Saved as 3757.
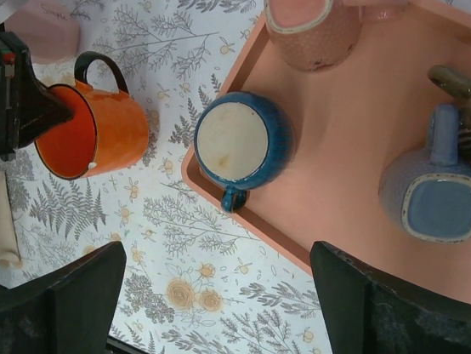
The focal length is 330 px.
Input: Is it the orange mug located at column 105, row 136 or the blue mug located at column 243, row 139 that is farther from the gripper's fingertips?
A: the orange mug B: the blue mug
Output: A
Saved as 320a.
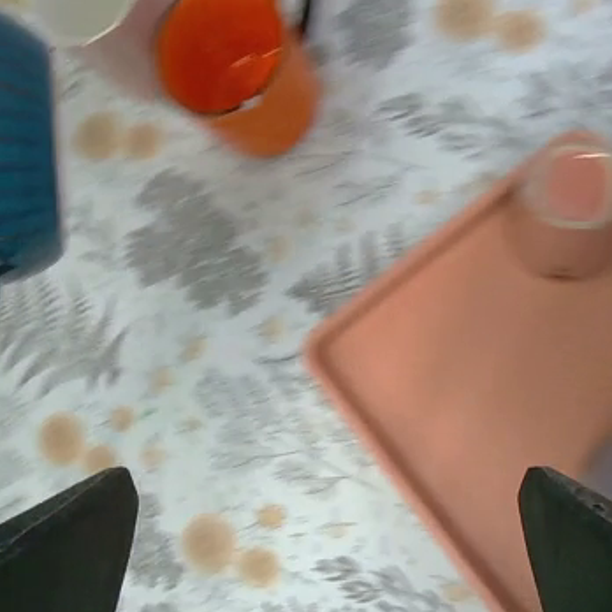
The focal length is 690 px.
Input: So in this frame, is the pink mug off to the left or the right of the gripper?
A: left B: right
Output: A
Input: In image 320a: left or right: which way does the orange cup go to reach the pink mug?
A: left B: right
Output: A
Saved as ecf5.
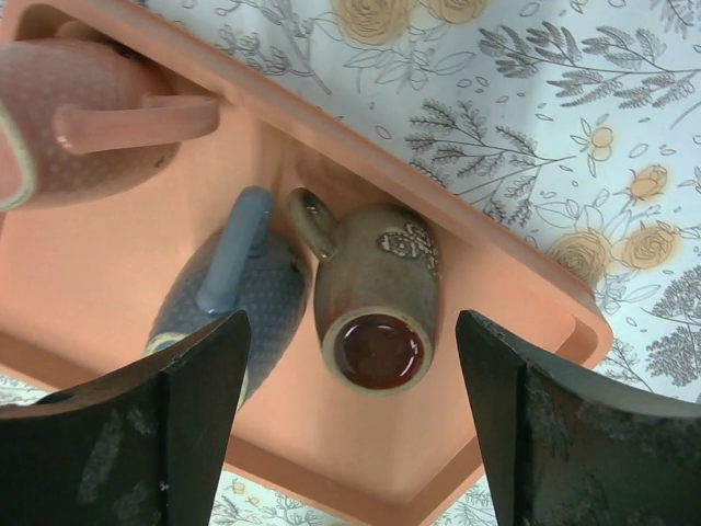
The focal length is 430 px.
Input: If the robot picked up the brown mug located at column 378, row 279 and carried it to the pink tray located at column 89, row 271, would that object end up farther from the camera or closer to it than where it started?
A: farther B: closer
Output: A
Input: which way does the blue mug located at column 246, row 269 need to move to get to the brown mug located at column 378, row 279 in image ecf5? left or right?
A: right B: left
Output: A
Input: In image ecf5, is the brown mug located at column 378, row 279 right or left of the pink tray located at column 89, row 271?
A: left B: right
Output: B
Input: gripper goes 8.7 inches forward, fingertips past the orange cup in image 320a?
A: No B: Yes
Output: A
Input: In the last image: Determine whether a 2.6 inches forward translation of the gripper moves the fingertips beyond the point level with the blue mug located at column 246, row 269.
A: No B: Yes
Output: B
